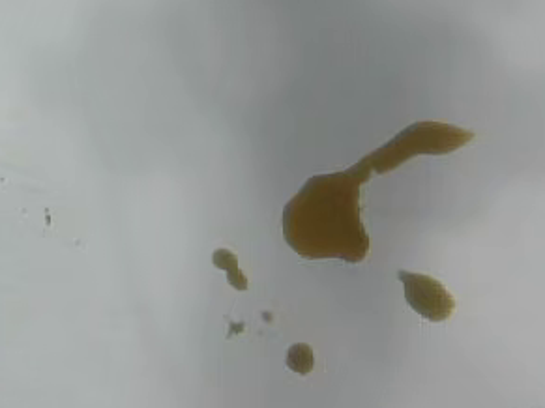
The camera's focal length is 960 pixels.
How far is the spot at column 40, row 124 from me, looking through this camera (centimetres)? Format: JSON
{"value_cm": 39.4}
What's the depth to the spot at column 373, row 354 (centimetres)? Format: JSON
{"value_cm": 33.3}
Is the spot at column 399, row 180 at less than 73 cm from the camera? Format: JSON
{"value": true}
